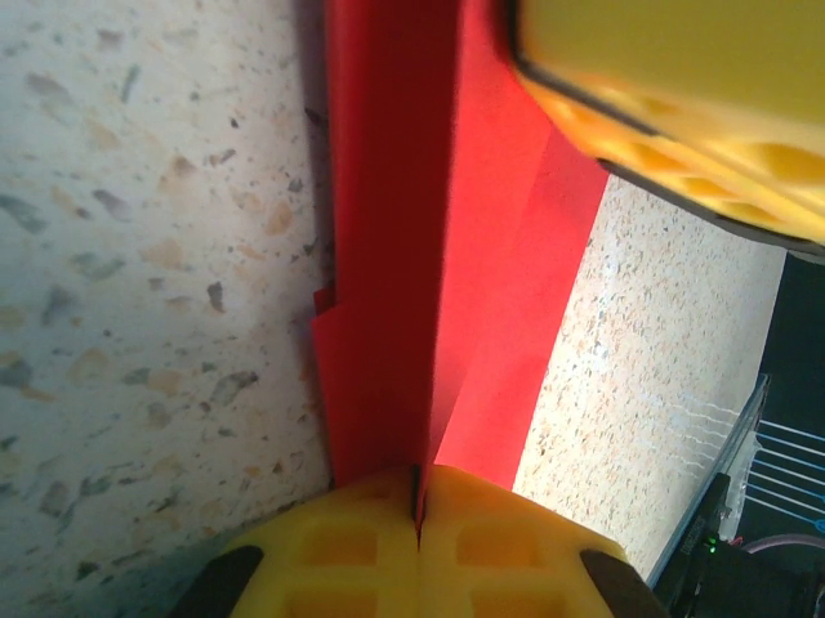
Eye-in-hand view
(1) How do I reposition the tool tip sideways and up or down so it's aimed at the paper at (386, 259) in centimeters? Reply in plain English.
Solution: The offset is 0.5 cm left and 4.7 cm up.
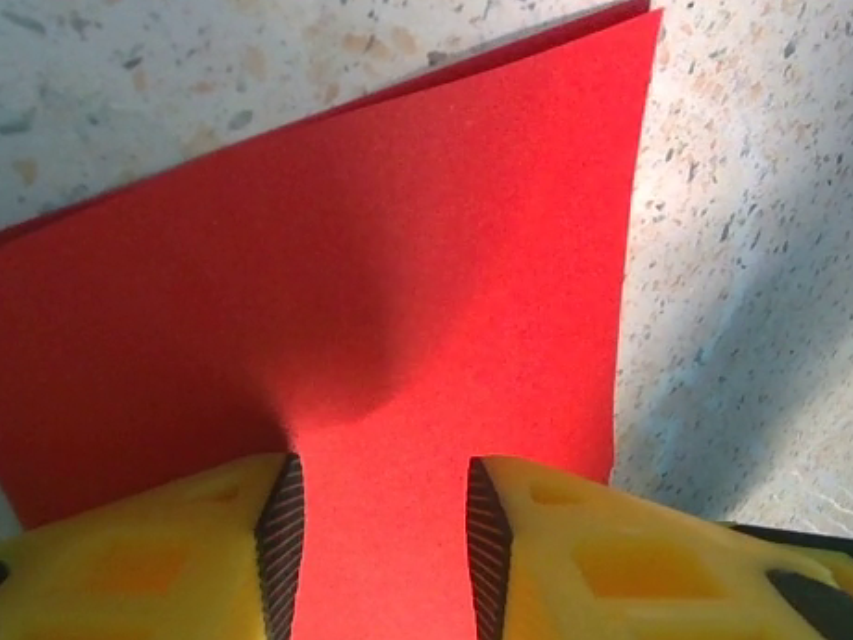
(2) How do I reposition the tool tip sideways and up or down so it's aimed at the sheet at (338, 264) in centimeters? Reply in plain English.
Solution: The offset is 0.6 cm left and 3.0 cm up.
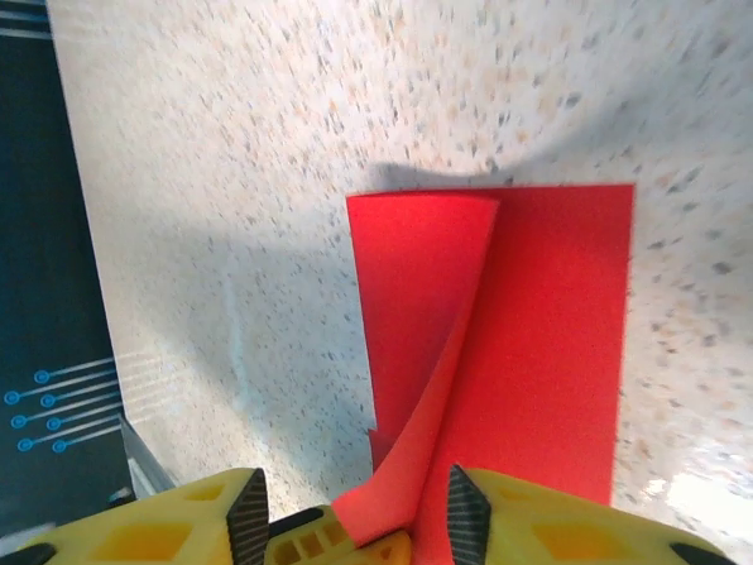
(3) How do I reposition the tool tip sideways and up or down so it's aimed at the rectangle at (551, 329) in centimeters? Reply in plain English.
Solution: The offset is 5.6 cm right and 0.4 cm up.
